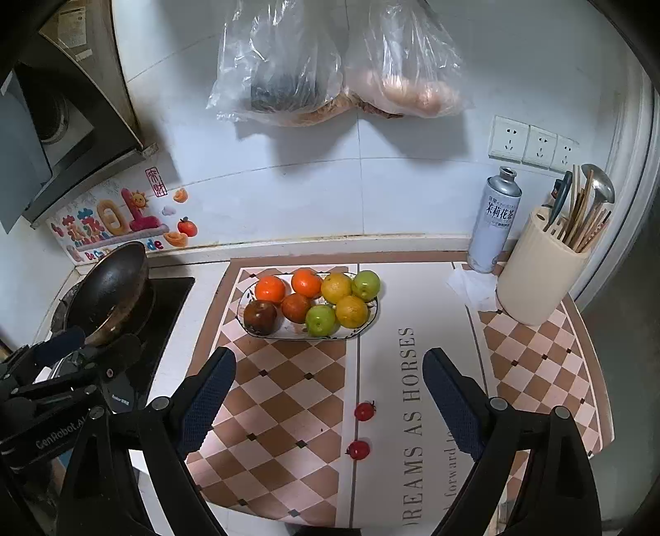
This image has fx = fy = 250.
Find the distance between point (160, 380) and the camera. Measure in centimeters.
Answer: About 42.2 cm
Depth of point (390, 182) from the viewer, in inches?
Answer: About 18.8 in
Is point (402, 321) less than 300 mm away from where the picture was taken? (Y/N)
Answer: N
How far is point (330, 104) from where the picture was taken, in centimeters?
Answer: About 32.6 cm
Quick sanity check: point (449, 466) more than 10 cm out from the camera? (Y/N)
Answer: Y
